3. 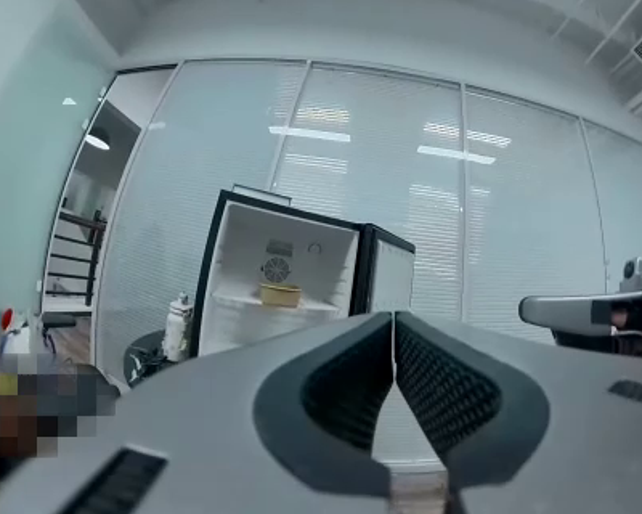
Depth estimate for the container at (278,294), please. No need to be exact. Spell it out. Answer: sixty-eight centimetres
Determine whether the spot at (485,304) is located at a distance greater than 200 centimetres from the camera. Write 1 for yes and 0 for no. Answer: 0
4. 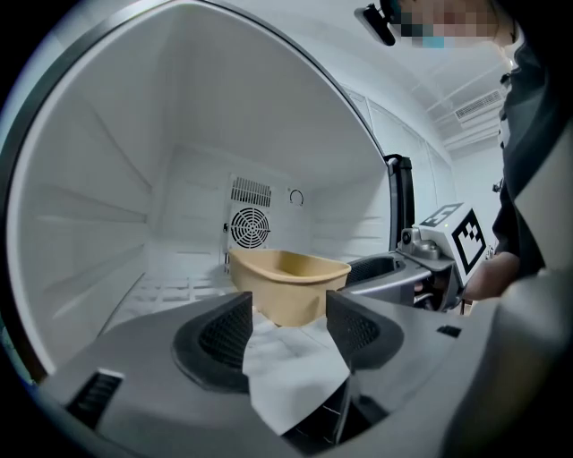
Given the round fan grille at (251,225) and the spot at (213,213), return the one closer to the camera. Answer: the spot at (213,213)
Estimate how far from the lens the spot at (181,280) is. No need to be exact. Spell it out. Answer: nineteen centimetres
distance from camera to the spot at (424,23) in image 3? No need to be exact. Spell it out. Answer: one hundred twenty-four centimetres
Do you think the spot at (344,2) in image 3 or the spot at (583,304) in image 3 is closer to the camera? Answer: the spot at (583,304) in image 3
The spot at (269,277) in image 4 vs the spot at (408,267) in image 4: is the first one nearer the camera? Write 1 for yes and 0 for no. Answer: 1
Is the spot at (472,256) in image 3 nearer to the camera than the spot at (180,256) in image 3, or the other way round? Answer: the spot at (472,256) in image 3
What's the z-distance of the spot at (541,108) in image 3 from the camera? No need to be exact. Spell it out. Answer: one hundred seven centimetres
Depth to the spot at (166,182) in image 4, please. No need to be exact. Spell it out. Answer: seventeen centimetres
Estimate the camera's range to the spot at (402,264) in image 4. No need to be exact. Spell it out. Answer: thirteen centimetres
